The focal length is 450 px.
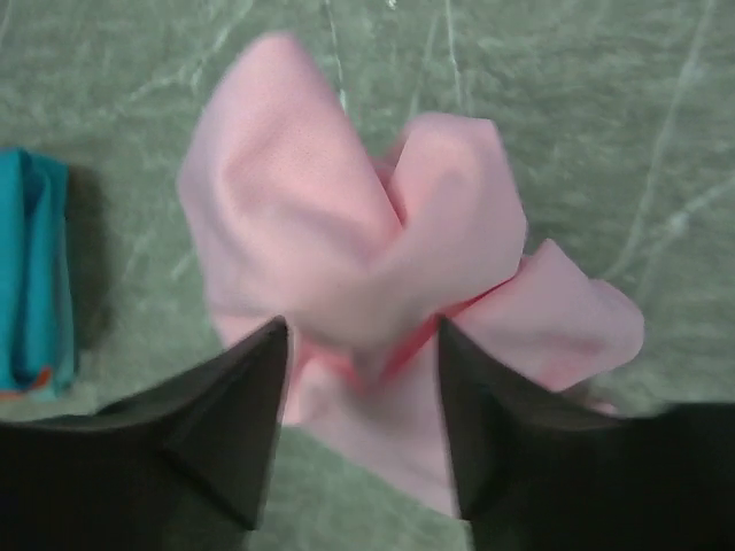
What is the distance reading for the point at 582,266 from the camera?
0.357 metres

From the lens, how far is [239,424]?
0.338ft

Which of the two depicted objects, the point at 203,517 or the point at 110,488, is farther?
the point at 203,517

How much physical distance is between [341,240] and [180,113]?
0.320 meters

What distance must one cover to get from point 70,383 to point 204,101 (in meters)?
0.299

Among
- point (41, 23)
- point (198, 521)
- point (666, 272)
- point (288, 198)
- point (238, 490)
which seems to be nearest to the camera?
point (198, 521)

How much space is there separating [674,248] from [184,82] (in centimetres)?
44.2

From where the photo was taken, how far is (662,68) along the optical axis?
34.8 cm

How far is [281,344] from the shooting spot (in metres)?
0.146

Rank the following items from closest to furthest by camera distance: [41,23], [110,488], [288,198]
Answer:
[110,488]
[288,198]
[41,23]

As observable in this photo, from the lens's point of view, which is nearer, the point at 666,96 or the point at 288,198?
the point at 288,198

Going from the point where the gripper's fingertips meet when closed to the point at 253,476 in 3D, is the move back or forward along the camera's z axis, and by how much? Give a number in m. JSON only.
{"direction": "back", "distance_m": 0.035}

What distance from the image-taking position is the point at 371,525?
0.384 m

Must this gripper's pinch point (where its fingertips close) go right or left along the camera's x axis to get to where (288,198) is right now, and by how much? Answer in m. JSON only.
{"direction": "left", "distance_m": 0.030}

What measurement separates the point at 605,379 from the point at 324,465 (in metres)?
0.244

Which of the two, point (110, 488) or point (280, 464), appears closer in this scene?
point (110, 488)

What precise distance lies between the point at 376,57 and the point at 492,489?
1.233ft

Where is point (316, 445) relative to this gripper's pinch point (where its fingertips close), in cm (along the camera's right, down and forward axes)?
(-4.7, 13.2, 24.2)

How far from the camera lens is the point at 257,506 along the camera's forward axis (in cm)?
11.9

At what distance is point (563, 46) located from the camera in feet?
1.180

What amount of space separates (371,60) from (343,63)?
0.079 feet

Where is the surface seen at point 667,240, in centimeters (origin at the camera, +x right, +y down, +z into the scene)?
(22.6, -2.6, 34.7)

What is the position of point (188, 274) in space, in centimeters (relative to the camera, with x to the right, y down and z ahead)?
(-17.2, 0.1, 41.1)

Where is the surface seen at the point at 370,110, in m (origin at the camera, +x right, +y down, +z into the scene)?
(-0.006, -0.139, 0.385)

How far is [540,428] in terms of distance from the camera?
0.061 meters

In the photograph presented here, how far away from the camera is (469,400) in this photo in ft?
0.339

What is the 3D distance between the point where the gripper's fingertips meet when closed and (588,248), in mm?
273
